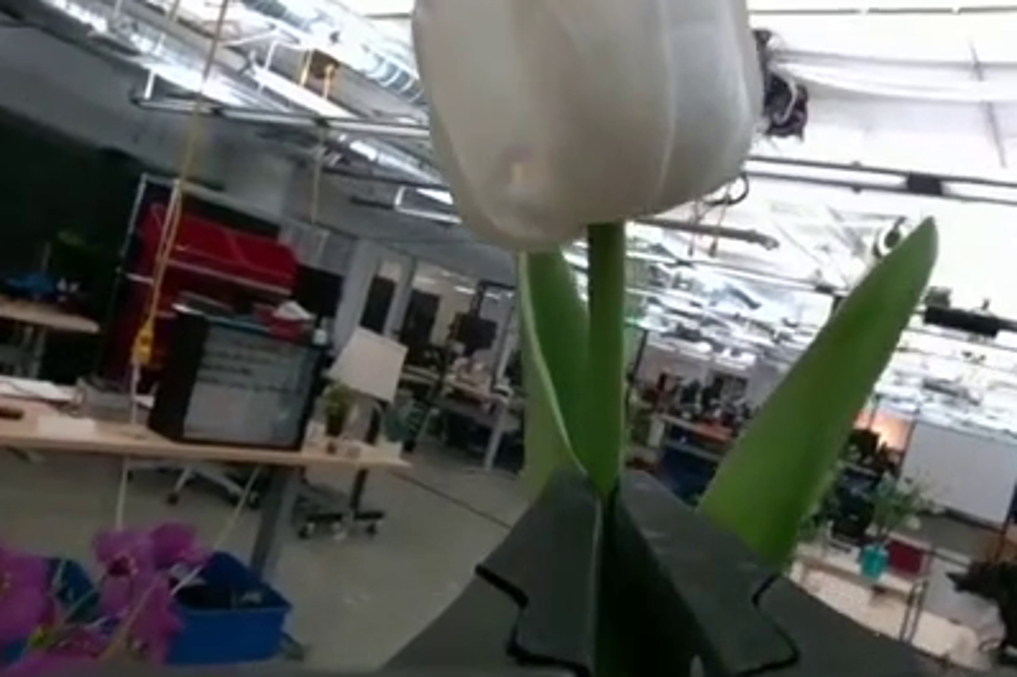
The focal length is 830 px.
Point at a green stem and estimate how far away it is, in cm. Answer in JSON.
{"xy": [604, 445], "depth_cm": 10.9}
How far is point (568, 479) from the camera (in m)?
0.10
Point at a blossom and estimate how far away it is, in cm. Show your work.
Position in the image: (581, 8)
Edge pixels: (422, 74), (760, 74)
Span in pixels = 760 − 422 = 338 px
Physical span ≈ 4.0 cm
Depth = focal length × physical span / span in pixels = 830 × 4.0 / 338 = 9.8 cm
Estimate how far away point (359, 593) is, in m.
3.66
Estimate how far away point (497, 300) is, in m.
5.32
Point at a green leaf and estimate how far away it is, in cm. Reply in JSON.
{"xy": [770, 484], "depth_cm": 10.9}
